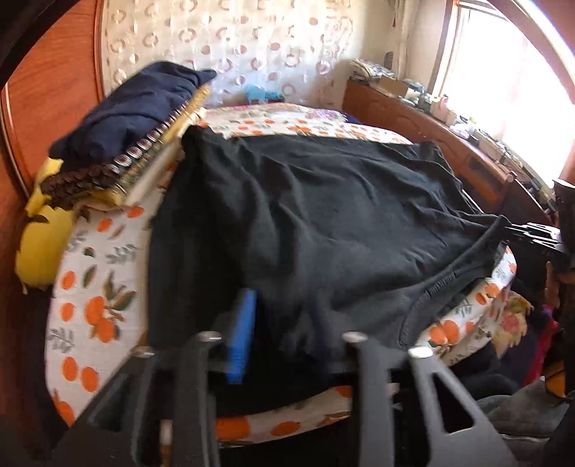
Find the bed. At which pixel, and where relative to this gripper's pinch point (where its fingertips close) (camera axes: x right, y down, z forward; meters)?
(97, 287), offset (-0.149, 0.003, 0.000)

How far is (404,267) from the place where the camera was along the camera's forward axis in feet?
0.530

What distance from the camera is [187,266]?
6.11 inches

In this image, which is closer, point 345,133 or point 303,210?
point 303,210

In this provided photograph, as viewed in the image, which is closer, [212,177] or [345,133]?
[212,177]

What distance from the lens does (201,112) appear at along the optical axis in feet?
1.061

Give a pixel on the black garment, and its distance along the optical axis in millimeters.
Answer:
[323,216], 196 millimeters

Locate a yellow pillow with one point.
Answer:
(40, 244)

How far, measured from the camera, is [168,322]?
123 mm

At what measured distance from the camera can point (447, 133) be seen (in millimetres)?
1009

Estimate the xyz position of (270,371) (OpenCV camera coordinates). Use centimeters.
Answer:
(-0.7, 7.5, 11.3)

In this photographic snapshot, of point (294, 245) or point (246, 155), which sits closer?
point (294, 245)

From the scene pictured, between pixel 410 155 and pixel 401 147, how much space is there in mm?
26

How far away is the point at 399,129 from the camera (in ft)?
4.549

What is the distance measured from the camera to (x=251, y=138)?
0.916 ft

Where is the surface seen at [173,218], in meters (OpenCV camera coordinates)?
(-0.099, -0.021, 0.185)

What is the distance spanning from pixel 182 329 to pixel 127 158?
16.7 cm

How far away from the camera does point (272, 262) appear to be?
0.487 ft

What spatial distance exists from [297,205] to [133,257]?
5.87 inches

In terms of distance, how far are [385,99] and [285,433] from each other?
6.625ft
